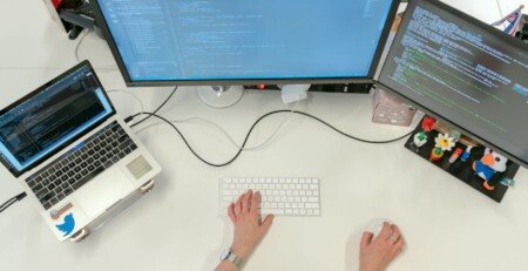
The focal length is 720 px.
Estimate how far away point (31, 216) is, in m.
1.958
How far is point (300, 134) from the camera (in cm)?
208.6
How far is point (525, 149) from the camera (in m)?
1.879
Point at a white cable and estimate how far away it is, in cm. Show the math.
Position in the image: (227, 133)
Endpoints: (137, 130), (279, 129)
Size in the image = √((279 − 137)² + (130 − 129)²) = 142 px
Actual size ≈ 41.0 cm
Depth = focal length × actual size / size in the image = 720 × 41.0 / 142 = 207.9 cm
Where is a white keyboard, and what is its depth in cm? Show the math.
Position in the image: (276, 195)
Endpoints: (221, 189), (318, 198)
Size in the image = √((318 − 221)² + (198 − 189)²) = 97 px
Actual size ≈ 27.2 cm
Depth = focal length × actual size / size in the image = 720 × 27.2 / 97 = 201.9 cm
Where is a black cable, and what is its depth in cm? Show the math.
Position in the image: (256, 124)
Endpoints: (127, 117), (411, 134)
Size in the image = √((411 − 127)² + (134 − 117)²) = 285 px
Actual size ≈ 82.3 cm
Depth = focal length × actual size / size in the image = 720 × 82.3 / 285 = 207.9 cm
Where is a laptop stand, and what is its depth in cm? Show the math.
Position in the image: (112, 212)
Endpoints: (70, 241), (153, 182)
Size in the image = √((153 − 70)² + (241 − 182)²) = 102 px
Actual size ≈ 27.7 cm
Depth = focal length × actual size / size in the image = 720 × 27.7 / 102 = 195.5 cm
